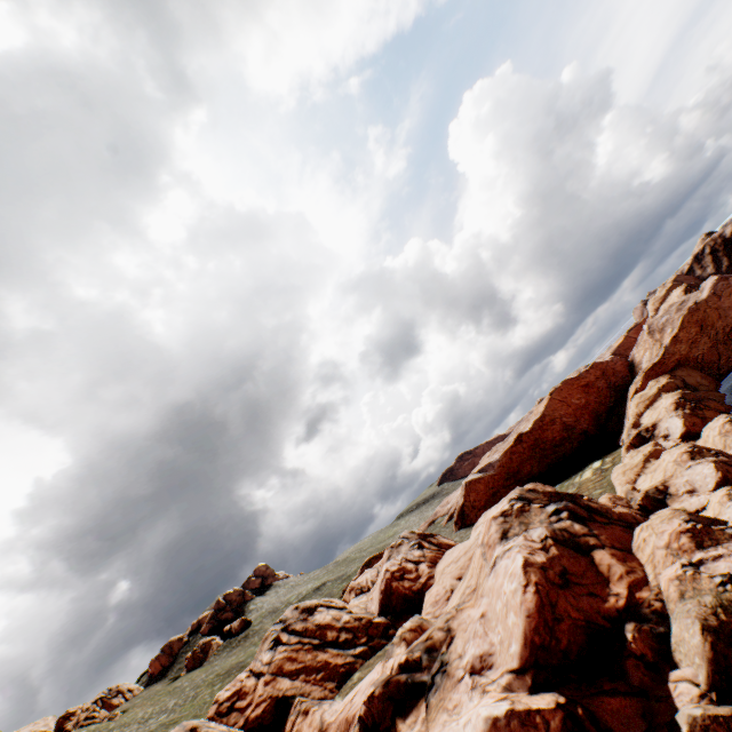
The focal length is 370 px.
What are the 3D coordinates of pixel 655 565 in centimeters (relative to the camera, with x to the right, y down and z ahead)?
(1359, 936, 1716)

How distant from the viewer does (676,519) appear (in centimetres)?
1761

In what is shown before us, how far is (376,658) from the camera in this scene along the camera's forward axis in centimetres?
3130

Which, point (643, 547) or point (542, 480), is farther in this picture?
point (542, 480)

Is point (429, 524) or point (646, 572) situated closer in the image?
point (646, 572)

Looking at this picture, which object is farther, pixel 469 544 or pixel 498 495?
pixel 498 495

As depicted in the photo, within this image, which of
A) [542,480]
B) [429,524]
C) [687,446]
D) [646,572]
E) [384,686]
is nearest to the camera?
[646,572]

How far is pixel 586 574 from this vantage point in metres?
18.0

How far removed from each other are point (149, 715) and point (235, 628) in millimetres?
17443

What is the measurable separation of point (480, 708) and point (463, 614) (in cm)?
909

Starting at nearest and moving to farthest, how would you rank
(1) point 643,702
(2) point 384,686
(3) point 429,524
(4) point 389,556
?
(1) point 643,702 → (2) point 384,686 → (4) point 389,556 → (3) point 429,524

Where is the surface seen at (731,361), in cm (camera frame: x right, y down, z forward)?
(4053, -44, 4059)

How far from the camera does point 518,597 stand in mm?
17031

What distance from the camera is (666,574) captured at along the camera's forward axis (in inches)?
638

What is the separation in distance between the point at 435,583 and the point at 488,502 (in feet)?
76.3

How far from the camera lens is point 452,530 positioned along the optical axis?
58.7m

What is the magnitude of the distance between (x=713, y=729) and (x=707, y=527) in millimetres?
8082

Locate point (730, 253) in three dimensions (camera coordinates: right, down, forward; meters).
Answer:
(67.87, -20.99, 68.19)

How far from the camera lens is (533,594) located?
16.6 metres

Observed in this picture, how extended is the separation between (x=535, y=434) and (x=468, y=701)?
4444 centimetres

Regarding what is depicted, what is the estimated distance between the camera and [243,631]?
221ft

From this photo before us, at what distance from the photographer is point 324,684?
3011 centimetres

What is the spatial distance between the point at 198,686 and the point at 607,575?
62.9 m
